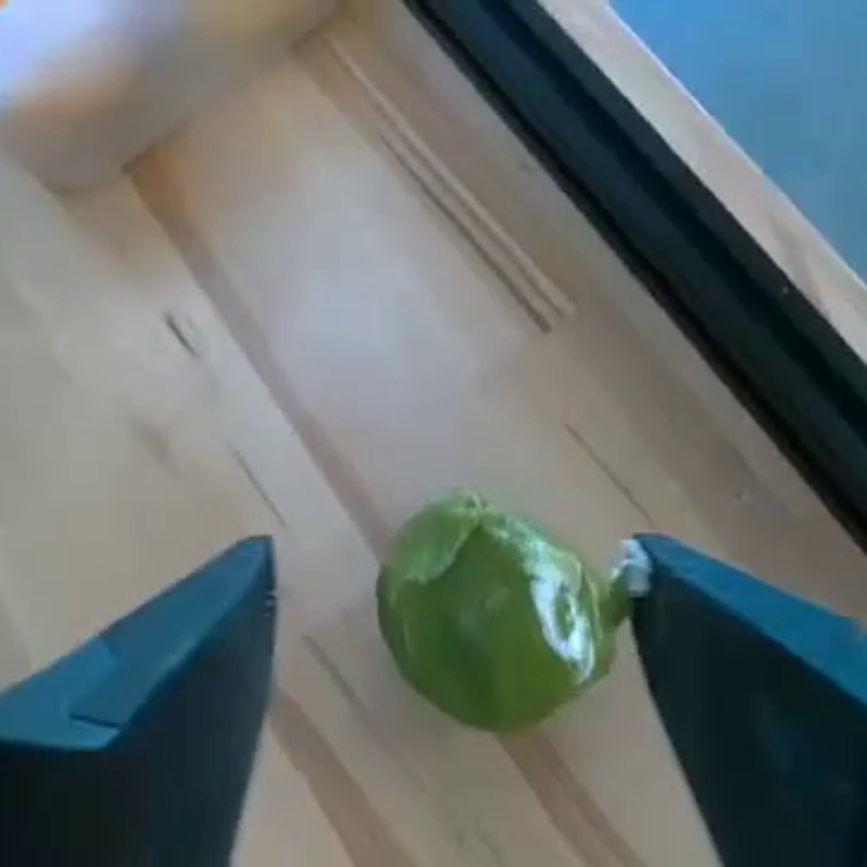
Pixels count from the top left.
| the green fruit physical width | 5 cm. |
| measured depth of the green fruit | 15 cm. |
